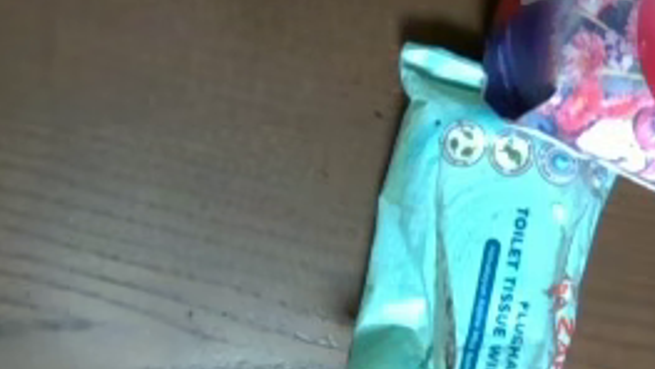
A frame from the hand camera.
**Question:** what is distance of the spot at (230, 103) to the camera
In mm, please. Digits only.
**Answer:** 269

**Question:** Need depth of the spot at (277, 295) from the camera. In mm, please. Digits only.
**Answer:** 282

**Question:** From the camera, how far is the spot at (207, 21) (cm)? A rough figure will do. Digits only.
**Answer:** 26

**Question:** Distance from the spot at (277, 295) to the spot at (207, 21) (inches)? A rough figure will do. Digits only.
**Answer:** 4

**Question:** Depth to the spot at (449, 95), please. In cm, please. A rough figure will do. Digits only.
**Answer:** 25

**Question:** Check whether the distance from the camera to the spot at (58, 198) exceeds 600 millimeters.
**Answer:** no

